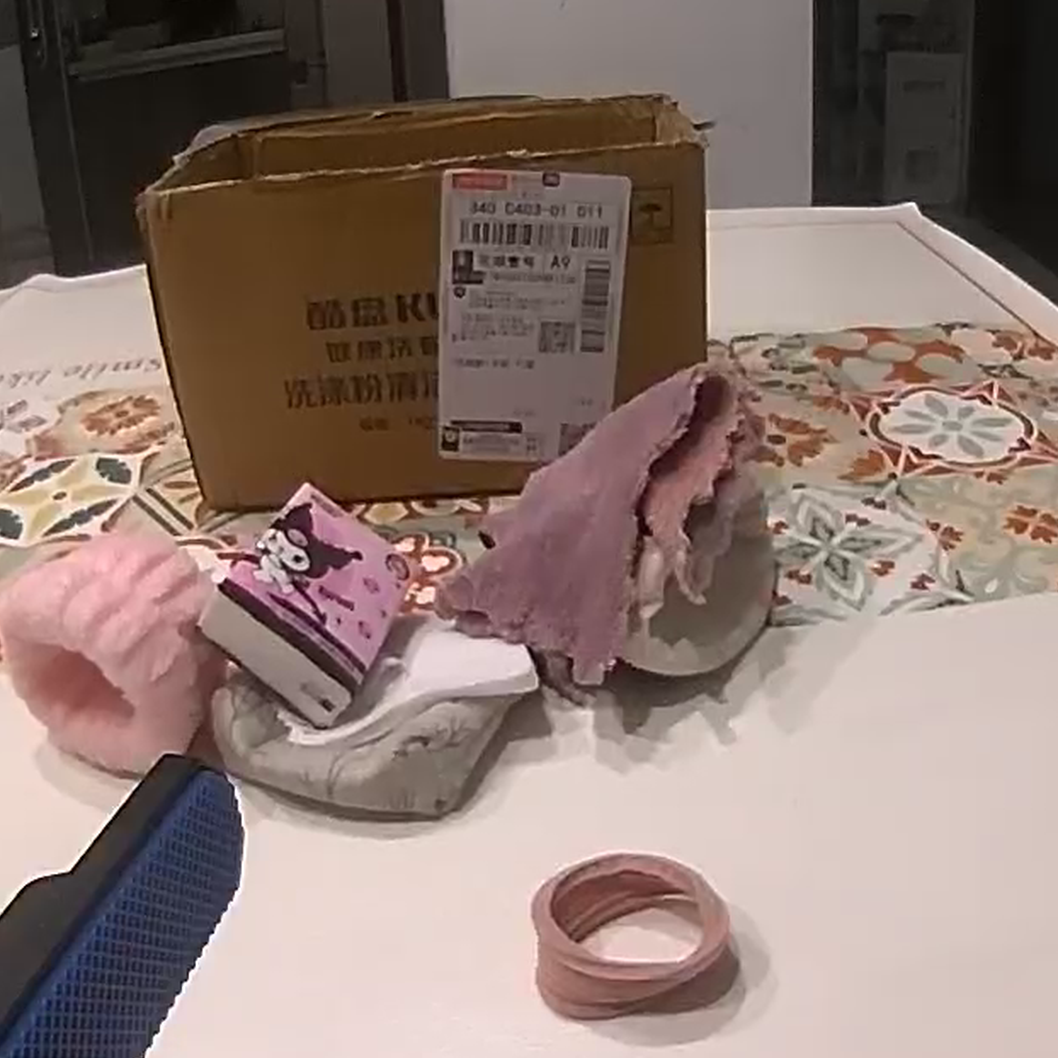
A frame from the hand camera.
**Turn the picture upside down. Is the small purple-and-white cartoon packet seen at (305, 606) now to the left or right of the fluffy pink cuff?**
left

**If the image is cropped to the columns between its right edge and the grey sock seen at (364, 759)'s center, is the fluffy pink cuff's center inside the crop?**
no

**A vertical line starts at the photo's centre and slides sideways. To reach a side edge without ever crossing the grey sock seen at (364, 759), which way should it slide, left or right?**
right

